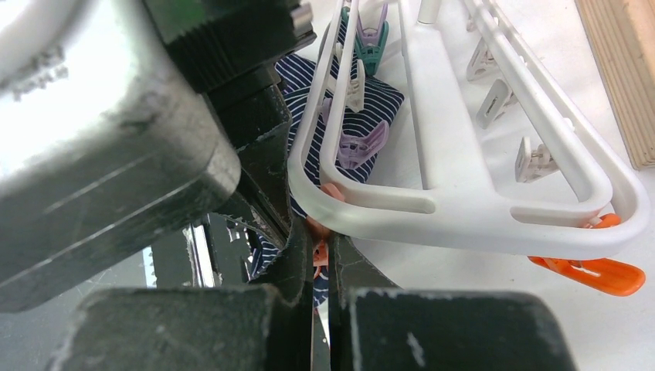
- Seen from the camera, which is farther off, the surface at 535,18 or the surface at 429,87?
- the surface at 535,18
- What is the direct line distance between the surface at 585,192 and the surface at 535,18?
- approximately 0.273 m
- Measure the straight-line distance from the surface at 477,189 to the surface at 429,87.
- approximately 0.073 m
- What margin of depth does the surface at 493,28 have over the surface at 585,192?
- approximately 0.081 m
- If I'm looking through this camera, how far away is the surface at 505,46?
- approximately 0.197 m
- How far off is the surface at 493,28 from the surface at 505,46?
- approximately 0.024 m
